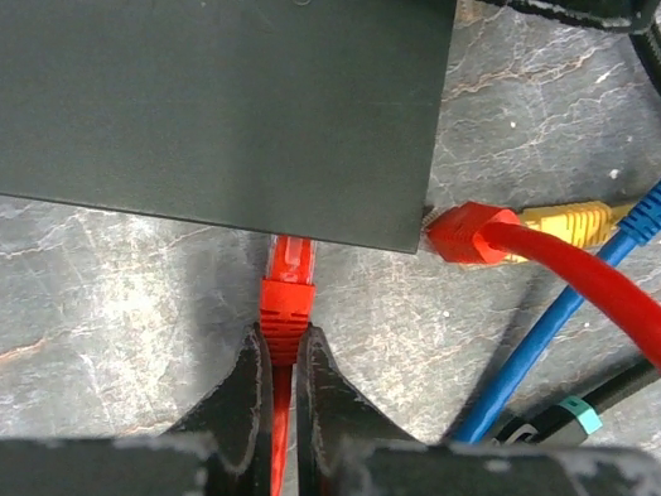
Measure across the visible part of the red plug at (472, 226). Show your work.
Real span ≈ 1.4 cm
Endpoints: (466, 263), (476, 203)
Span in the image = √((476 - 466)² + (263 - 203)²) = 61 px
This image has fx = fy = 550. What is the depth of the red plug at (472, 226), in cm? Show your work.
Depth = focal length · real span / span in the image = 550 · 1.4 / 61 = 12.6 cm
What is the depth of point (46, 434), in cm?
15.0
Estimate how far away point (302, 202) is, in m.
0.123
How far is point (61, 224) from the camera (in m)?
0.145
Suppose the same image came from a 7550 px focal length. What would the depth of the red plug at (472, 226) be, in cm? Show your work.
Depth = focal length · real span / span in the image = 7550 · 1.4 / 61 = 173.3 cm
